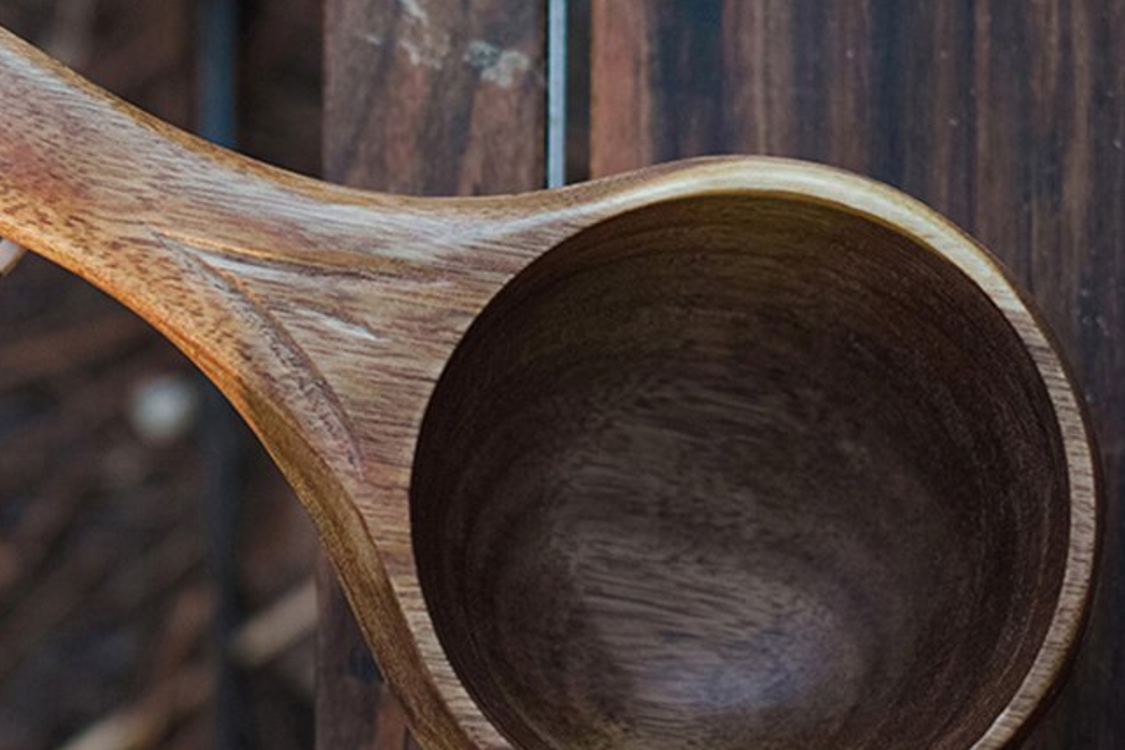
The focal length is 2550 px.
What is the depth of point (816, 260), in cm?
33.2
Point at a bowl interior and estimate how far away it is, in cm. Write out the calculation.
Pixel: (743, 512)
Endpoints: (411, 496), (1064, 527)
Span in pixels = sqrt((1064 - 411)^2 + (527 - 496)^2) = 654 px
Real span: about 8.8 cm
Distance from the camera = focal length * real span / span in pixels = 2550 * 8.8 / 654 = 34.3 cm
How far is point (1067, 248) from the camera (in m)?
0.34
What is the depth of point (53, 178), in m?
0.32
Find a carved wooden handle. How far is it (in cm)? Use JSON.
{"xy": [169, 222], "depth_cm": 31.6}
